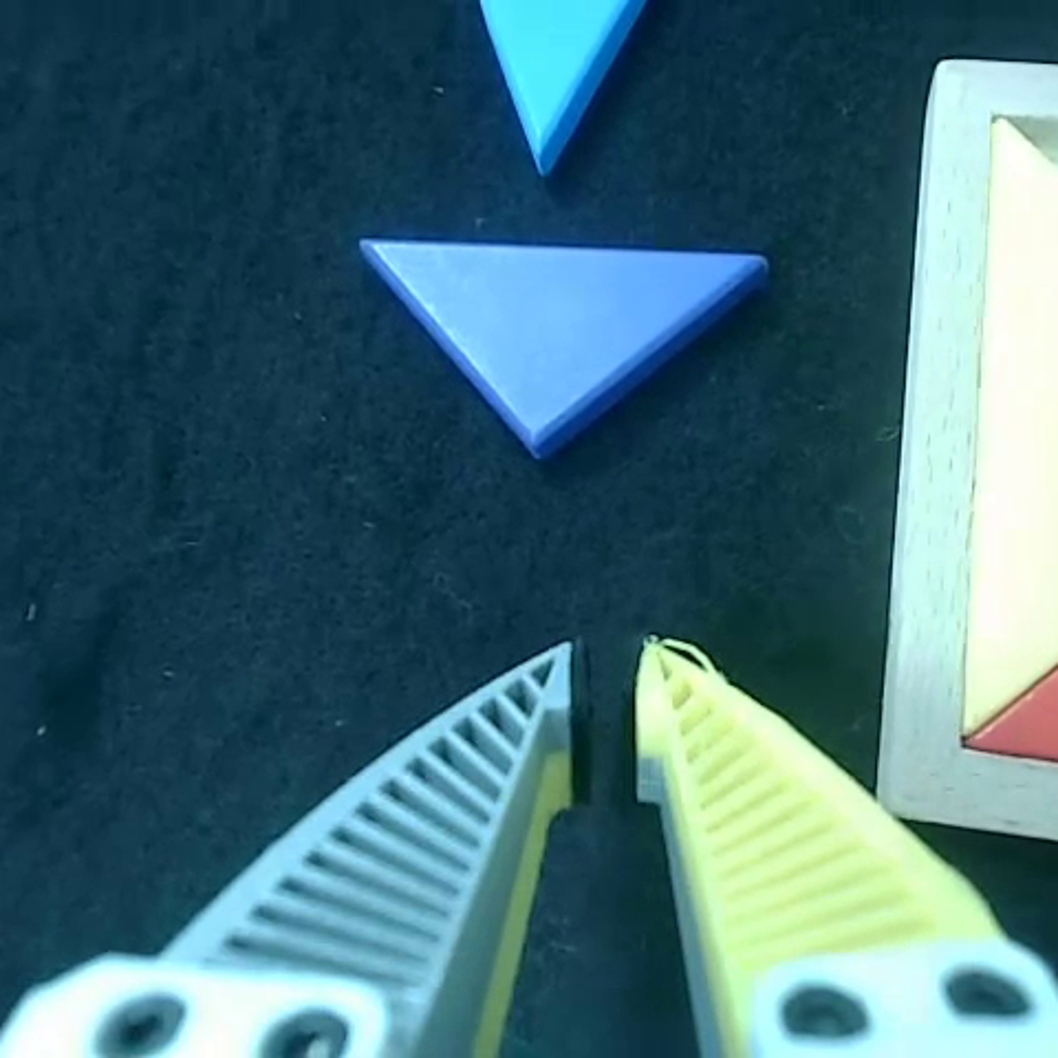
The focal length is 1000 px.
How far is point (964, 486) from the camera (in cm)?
14.8
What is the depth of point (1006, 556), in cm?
14.5
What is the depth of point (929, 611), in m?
0.14
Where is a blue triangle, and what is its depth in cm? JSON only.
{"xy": [554, 329], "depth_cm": 15.4}
